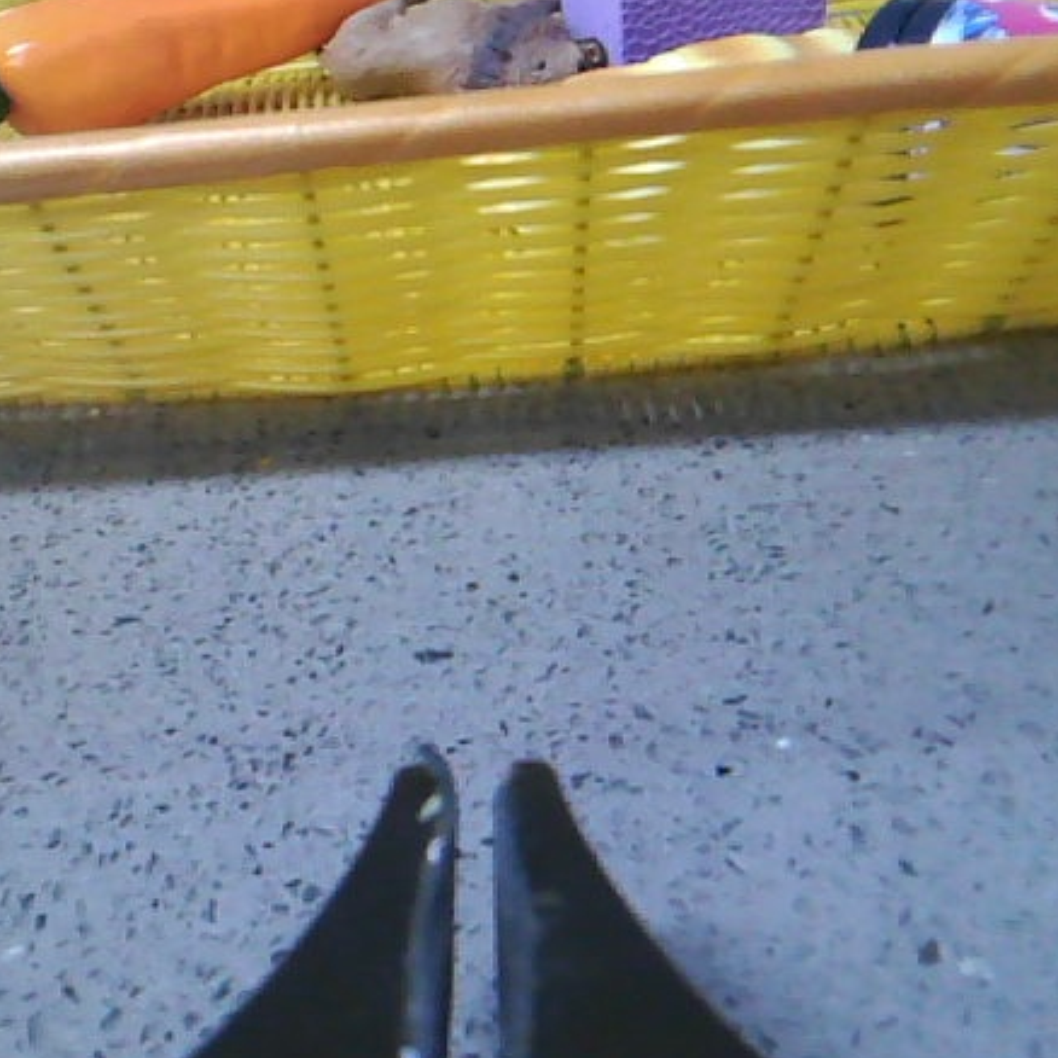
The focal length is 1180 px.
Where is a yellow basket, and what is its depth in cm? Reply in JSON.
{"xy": [286, 242], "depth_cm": 20.2}
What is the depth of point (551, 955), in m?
0.081
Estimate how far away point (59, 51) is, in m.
0.351
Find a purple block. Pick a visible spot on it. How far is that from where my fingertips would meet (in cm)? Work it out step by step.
Where the fingertips would meet: at (470, 846), depth ≈ 11.7 cm
Purple block: at (638, 13), depth ≈ 32.0 cm
Ahead = object depth - fingertip depth = 32.0 - 11.7 = 20.3 cm
Right of the fingertips ≈ 4.6 cm
Down from the fingertips ≈ -16.9 cm
Total distance = sqrt(ahead^2 + right^2 + down^2) = sqrt(20.3^2 + 4.6^2 + (-16.9)^2) = 26.8 cm
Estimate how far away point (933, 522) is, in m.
0.206
